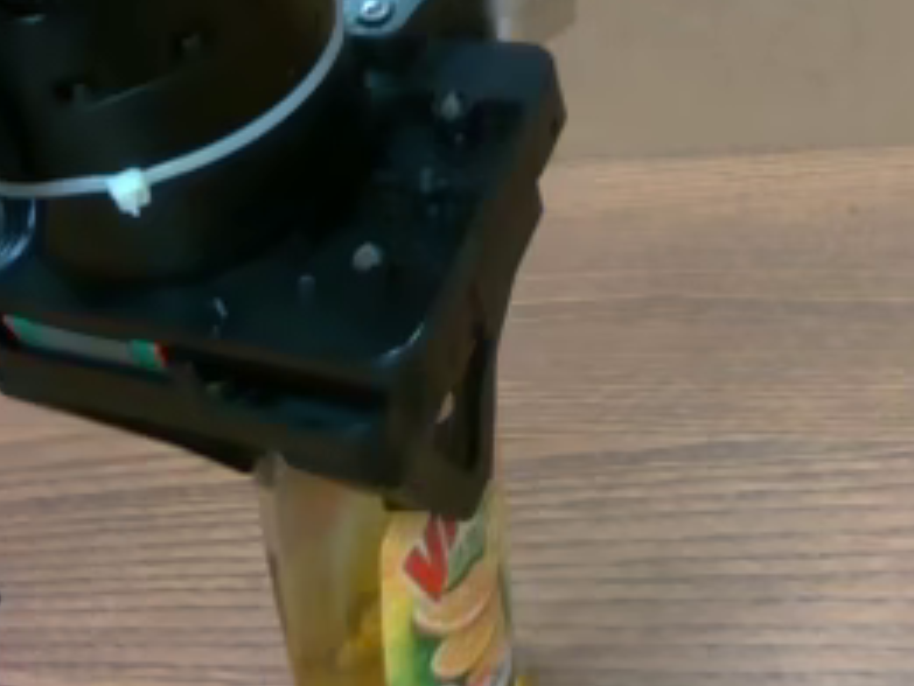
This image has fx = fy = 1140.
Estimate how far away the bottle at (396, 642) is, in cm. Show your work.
True size ~ 4.9 cm
Edges: (293, 657), (508, 626)
Apparent size = sqrt((508 - 293)**2 + (657 - 626)**2) = 217 px
Depth = focal length * true size / apparent size = 1140 * 4.9 / 217 = 25.7 cm
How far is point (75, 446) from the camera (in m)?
0.458
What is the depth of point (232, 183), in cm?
15.4
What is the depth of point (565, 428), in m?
0.425
